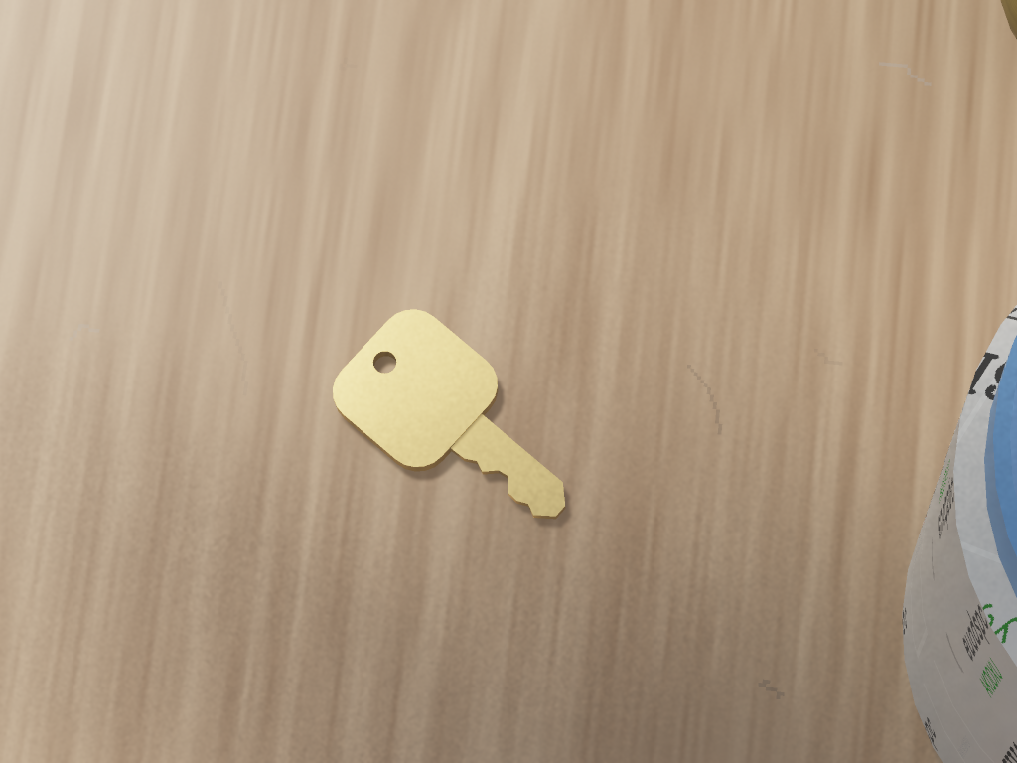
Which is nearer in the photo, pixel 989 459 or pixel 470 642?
pixel 989 459

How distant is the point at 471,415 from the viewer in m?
0.55

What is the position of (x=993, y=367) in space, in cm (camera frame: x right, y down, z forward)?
(6.8, -0.2, 44.9)

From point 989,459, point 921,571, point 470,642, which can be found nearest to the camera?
point 989,459

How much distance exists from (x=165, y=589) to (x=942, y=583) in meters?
0.14

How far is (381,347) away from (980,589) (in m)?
0.14

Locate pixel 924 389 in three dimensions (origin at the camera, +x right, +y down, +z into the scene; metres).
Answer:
(0.071, 0.001, 0.548)

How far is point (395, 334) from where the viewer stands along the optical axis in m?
0.55

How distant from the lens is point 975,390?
1.476 ft

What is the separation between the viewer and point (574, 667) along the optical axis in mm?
536

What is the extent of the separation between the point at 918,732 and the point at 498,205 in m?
0.12

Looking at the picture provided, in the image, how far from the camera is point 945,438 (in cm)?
54.5

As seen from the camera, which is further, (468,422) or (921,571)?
(468,422)

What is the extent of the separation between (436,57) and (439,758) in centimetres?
12.5

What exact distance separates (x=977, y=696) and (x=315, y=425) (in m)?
0.13

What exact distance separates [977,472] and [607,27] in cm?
15.4

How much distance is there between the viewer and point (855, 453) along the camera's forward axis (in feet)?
1.79

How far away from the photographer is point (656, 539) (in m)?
0.54

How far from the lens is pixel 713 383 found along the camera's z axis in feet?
1.80

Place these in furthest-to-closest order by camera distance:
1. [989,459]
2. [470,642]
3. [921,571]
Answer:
[470,642] > [921,571] > [989,459]

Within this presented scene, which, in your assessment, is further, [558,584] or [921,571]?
[558,584]

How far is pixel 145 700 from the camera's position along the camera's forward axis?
537mm

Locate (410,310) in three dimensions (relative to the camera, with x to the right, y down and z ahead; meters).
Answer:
(-0.017, -0.012, 0.552)
